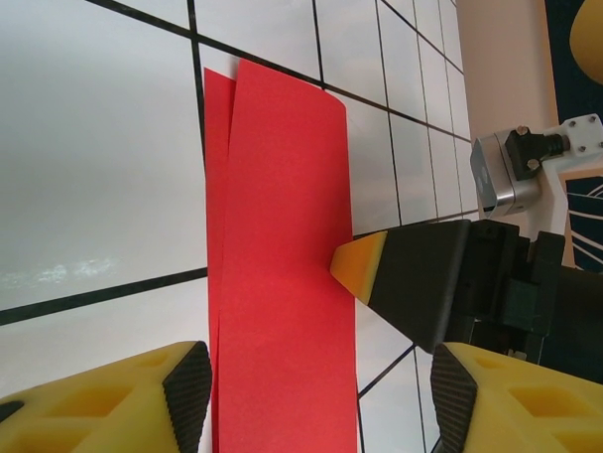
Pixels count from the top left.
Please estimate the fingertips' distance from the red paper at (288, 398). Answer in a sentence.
Measured at the fingertips, my distance to the red paper at (288, 398) is 117 millimetres.
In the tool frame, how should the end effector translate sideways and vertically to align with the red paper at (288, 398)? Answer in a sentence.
The in-plane displacement from the gripper axis to the red paper at (288, 398) amounts to 16 millimetres to the left and 96 millimetres down.
